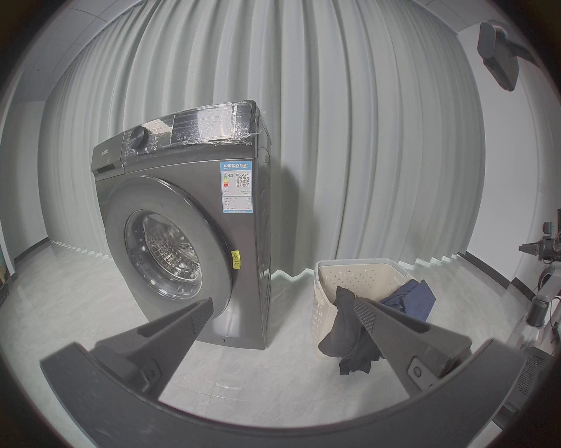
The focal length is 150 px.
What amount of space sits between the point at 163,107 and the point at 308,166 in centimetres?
98.3

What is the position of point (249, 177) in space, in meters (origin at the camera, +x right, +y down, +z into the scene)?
(-0.061, -0.093, 0.298)

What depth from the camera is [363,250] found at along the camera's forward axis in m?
1.02

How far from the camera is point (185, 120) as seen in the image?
0.836 feet

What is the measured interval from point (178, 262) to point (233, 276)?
0.25 metres

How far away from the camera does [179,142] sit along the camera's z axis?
26.2cm

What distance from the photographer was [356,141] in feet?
2.54

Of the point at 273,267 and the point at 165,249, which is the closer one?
the point at 165,249

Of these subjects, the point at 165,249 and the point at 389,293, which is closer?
the point at 165,249

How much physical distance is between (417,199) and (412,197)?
16.1 centimetres

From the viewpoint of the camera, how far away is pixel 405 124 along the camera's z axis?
72.1 cm

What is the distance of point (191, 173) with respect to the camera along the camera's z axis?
0.960 ft

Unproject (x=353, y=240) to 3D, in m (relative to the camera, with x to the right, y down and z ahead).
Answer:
(0.483, 0.110, 0.933)

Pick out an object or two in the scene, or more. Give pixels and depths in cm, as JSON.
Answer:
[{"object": "label", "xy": [236, 187], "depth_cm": 30.5}, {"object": "small yellow tag", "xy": [236, 260], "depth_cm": 36.3}]

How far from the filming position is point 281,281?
98.6cm

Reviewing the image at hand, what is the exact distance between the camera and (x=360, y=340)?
324 mm

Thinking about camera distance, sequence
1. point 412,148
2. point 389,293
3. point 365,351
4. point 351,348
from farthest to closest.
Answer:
point 412,148 > point 389,293 > point 365,351 > point 351,348

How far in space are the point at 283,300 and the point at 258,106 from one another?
107.5cm
